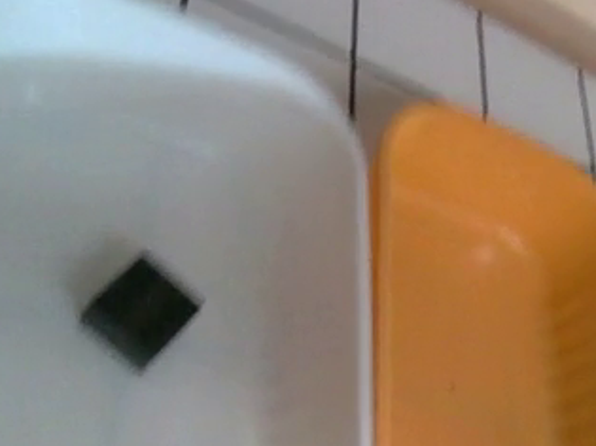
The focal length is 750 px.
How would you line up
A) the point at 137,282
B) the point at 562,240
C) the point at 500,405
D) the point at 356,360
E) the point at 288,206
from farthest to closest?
the point at 562,240 → the point at 500,405 → the point at 288,206 → the point at 137,282 → the point at 356,360

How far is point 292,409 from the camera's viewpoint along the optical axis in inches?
11.86

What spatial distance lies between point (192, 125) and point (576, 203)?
0.680ft

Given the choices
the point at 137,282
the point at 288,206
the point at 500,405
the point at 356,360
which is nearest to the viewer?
the point at 356,360

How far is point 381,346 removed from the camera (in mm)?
276

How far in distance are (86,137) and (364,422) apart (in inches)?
6.74

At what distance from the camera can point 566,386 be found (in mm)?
386

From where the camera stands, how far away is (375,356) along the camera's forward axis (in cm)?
27.4

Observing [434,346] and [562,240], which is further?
[562,240]

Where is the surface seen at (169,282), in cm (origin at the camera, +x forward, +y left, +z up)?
(29.7, 4.9, -2.4)

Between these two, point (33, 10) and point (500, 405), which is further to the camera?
point (500, 405)

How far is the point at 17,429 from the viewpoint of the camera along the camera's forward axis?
10.55 inches

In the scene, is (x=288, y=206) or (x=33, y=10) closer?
(x=33, y=10)

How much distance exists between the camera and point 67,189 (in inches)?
12.58

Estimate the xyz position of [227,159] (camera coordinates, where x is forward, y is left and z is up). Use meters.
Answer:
(0.358, 0.031, 0.028)

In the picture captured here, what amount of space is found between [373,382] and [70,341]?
115mm

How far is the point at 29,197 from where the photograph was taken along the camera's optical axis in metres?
0.311

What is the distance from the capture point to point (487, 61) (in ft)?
1.673

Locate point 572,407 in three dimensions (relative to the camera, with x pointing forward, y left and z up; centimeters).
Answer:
(37.8, -14.6, -9.8)

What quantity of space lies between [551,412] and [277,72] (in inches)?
8.93

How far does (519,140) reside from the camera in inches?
14.84

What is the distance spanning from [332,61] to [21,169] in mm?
190

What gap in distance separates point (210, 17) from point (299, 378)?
7.93 inches
